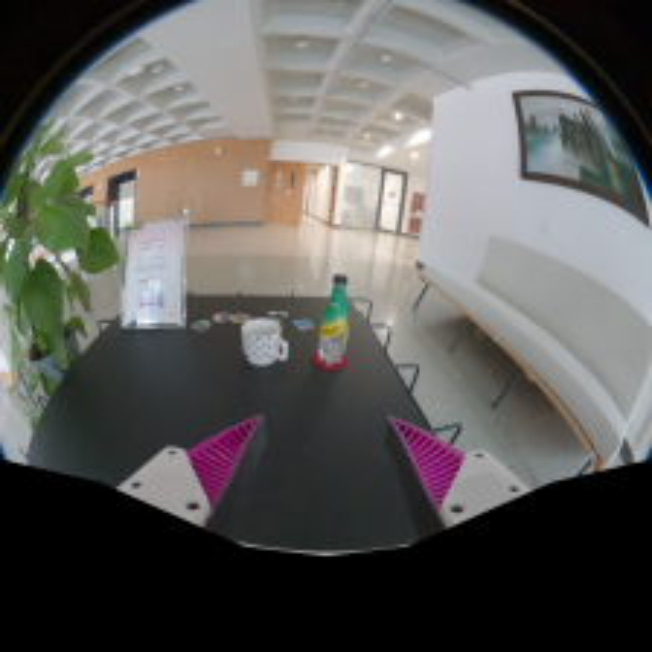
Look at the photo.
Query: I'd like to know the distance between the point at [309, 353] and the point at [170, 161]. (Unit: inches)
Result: ~337.0 inches
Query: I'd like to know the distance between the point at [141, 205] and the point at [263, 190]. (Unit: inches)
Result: ~165.6 inches
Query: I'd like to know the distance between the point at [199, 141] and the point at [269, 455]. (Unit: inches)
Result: ~337.6 inches
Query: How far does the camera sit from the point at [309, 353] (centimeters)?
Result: ~64.5 centimeters
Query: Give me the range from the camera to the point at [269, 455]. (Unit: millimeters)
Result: ~360 millimeters
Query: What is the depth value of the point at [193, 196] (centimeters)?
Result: ~621.6 centimeters
